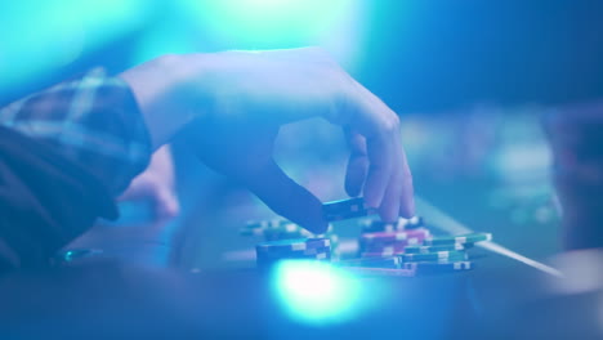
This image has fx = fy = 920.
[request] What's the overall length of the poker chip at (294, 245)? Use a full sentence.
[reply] In the real world, the longest dimension of the poker chip at (294, 245) is about 0.039 meters.
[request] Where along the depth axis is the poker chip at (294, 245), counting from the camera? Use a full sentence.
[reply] In camera coordinates, the poker chip at (294, 245) has a depth of 0.475 meters.
